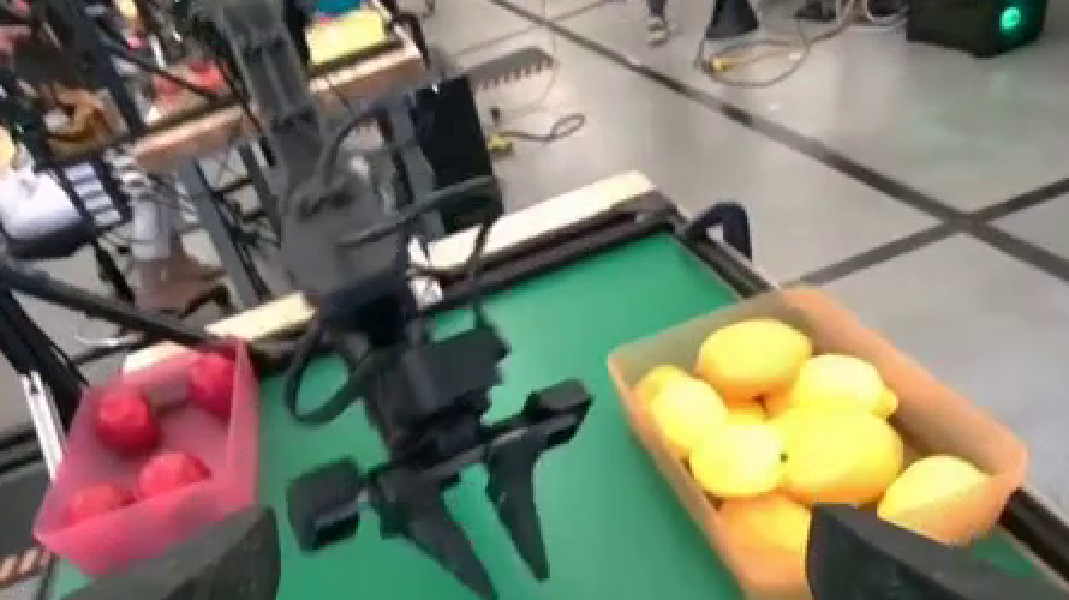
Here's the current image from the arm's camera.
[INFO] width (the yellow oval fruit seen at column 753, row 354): 0.076 meters
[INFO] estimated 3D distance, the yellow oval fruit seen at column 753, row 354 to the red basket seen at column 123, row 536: 0.551 meters
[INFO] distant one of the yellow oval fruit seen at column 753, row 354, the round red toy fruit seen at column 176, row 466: the round red toy fruit
